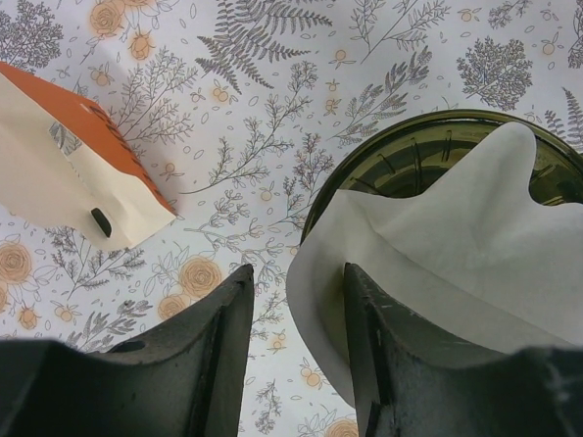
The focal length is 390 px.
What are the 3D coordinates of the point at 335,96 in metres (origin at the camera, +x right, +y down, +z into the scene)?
(0.038, -0.104, 0.327)

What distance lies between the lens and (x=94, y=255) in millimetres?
359

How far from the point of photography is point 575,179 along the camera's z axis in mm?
122

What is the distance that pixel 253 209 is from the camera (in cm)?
34.2

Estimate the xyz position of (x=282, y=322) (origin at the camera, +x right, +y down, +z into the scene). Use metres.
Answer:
(-0.008, 0.095, 0.348)

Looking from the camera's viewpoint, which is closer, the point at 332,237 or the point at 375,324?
the point at 375,324

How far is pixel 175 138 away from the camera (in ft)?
1.123

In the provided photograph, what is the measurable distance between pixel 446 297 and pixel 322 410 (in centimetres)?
24.3

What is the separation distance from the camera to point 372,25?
0.320m

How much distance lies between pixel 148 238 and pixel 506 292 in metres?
0.297

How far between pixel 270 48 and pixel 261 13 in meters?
0.030

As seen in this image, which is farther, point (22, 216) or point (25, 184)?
point (25, 184)

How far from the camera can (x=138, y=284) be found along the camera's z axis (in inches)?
14.04

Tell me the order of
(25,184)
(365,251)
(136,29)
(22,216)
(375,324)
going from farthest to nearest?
(136,29) > (25,184) > (22,216) > (365,251) > (375,324)

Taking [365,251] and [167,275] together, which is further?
[167,275]

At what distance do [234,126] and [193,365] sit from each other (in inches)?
11.50

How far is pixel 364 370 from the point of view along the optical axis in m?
0.097

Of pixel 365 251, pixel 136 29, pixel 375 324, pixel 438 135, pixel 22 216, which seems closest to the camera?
pixel 375 324

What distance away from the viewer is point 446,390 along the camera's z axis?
0.158 feet

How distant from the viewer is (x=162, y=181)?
347mm

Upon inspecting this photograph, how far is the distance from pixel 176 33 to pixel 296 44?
0.104 meters

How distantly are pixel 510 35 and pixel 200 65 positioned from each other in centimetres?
26.2

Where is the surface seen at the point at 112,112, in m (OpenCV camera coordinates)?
(-0.159, -0.094, 0.345)
